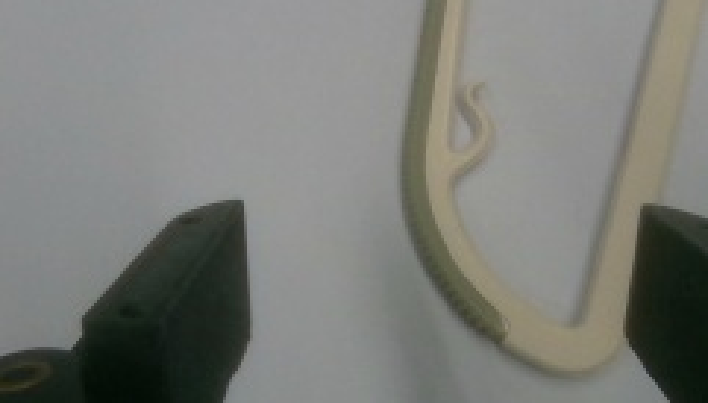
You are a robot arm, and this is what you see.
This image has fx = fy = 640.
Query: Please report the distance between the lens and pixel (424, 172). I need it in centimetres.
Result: The camera is 18.1 centimeters from pixel (424, 172).
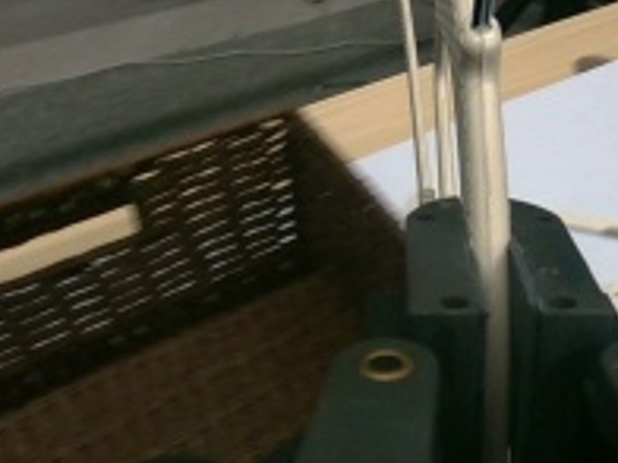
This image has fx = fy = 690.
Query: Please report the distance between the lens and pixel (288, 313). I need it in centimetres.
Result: The camera is 41.9 centimeters from pixel (288, 313).
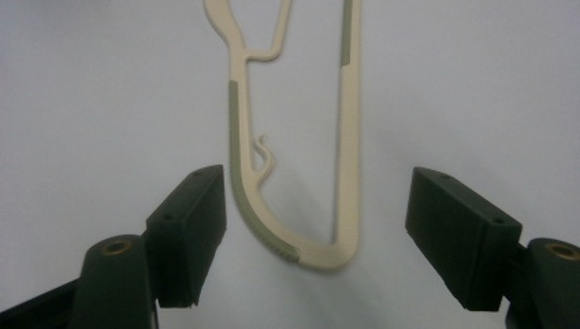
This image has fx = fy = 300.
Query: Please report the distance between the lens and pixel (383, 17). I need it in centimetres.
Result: The camera is 23.7 centimeters from pixel (383, 17).
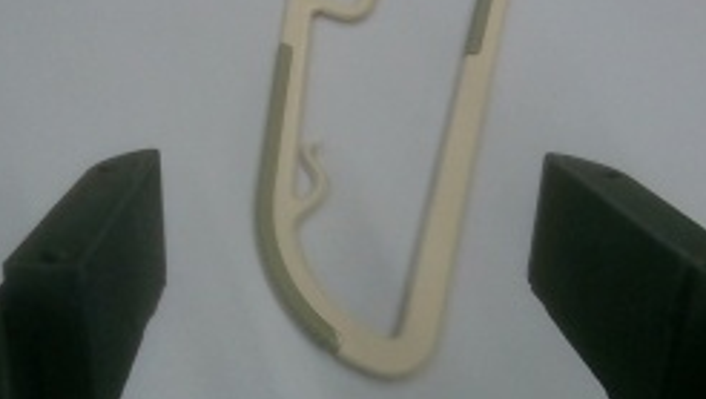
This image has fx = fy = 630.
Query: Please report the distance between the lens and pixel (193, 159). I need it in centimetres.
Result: The camera is 22.6 centimeters from pixel (193, 159).
